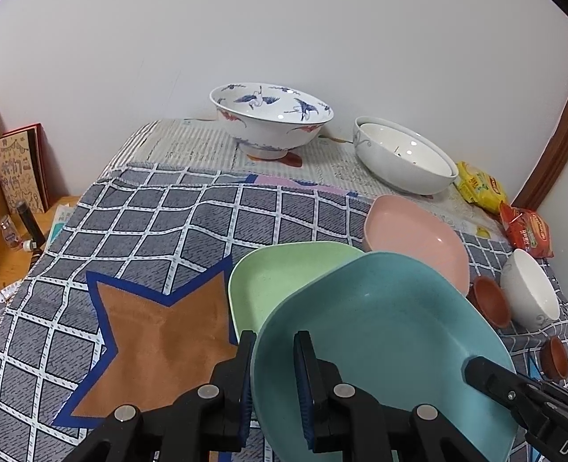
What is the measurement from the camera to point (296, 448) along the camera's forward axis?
0.269ft

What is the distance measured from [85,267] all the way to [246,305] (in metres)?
0.142

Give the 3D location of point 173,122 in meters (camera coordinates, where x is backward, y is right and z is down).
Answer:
(-0.435, -0.195, -0.201)

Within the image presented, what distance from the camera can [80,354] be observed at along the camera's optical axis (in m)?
0.136

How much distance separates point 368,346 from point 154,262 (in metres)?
0.169

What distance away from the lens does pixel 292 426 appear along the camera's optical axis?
9.0cm

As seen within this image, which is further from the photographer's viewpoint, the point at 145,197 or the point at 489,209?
the point at 489,209

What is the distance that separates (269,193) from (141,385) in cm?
22.5

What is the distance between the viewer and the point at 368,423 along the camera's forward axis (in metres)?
0.057

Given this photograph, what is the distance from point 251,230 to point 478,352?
21.8 centimetres

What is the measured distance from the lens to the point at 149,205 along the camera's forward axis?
270mm

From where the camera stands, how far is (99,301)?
0.164 m

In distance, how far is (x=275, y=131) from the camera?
324 millimetres

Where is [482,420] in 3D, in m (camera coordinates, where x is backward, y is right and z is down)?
(-0.099, 0.121, 0.104)

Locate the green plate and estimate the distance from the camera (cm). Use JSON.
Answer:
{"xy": [274, 280], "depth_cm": 22.5}

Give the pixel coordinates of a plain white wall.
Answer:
[278,29]

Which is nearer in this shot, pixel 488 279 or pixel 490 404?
pixel 490 404

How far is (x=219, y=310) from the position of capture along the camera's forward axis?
19.6cm
